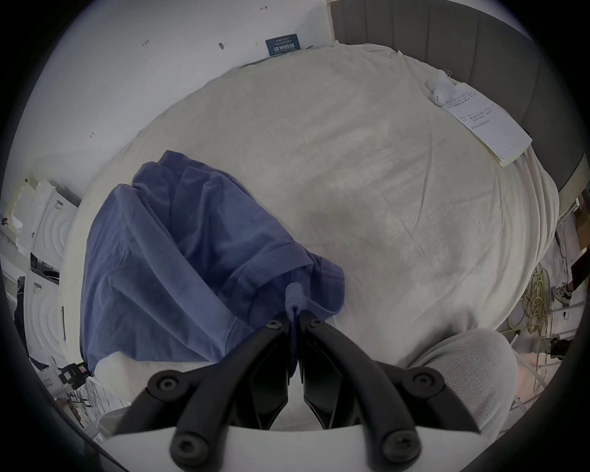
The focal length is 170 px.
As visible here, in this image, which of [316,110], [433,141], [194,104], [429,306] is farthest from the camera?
[194,104]

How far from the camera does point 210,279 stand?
0.162m

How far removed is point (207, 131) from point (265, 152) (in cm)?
17.1

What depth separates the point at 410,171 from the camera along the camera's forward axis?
159mm

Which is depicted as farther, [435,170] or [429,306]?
[435,170]

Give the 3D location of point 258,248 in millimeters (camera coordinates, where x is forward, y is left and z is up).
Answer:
(155, 33, -11)

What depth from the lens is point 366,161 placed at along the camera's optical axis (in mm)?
174

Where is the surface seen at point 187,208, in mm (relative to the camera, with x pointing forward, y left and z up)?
(186, 132, 34)

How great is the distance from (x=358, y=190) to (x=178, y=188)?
22.4 cm

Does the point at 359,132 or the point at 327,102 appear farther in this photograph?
the point at 327,102

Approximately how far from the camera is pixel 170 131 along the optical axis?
343 millimetres

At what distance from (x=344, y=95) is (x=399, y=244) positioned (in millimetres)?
269

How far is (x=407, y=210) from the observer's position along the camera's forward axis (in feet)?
0.474

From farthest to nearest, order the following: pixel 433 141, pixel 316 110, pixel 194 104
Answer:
pixel 194 104 > pixel 316 110 > pixel 433 141

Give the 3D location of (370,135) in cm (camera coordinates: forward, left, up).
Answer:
(18.7, -9.6, 12.9)

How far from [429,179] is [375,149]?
0.238ft

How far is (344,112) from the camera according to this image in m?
0.212

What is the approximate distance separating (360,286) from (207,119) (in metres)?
0.419

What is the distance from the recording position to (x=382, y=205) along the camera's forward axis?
0.498 ft

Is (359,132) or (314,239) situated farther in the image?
(359,132)

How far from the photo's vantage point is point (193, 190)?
192 millimetres

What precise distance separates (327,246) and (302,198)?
0.056 m

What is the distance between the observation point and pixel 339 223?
6.04 inches
